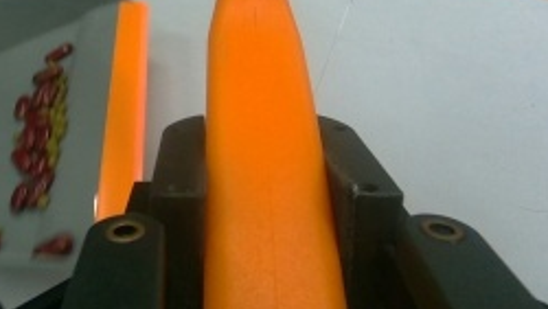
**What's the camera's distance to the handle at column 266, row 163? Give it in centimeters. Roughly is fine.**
roughly 9 cm

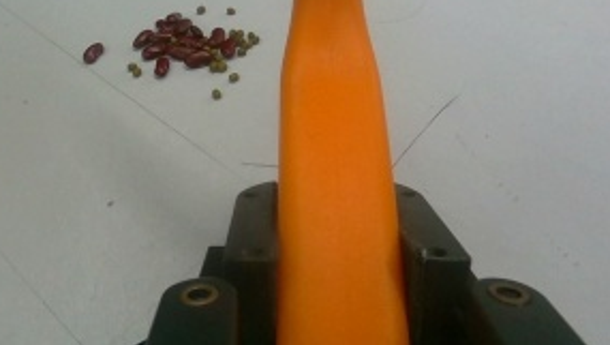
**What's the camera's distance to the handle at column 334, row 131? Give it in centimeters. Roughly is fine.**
roughly 10 cm

